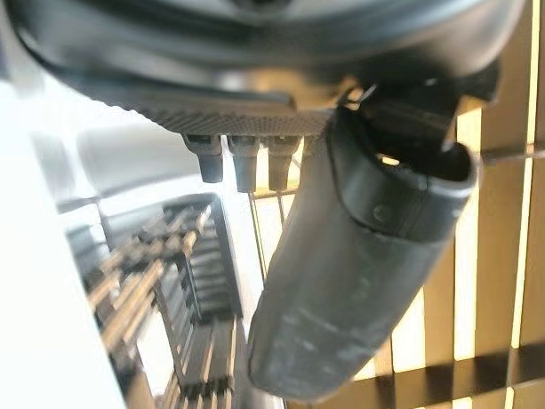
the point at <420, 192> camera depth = 4.8 centimeters
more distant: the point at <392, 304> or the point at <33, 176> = the point at <33, 176>
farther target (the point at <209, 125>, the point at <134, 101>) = the point at <209, 125>
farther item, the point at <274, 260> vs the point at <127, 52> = the point at <274, 260>
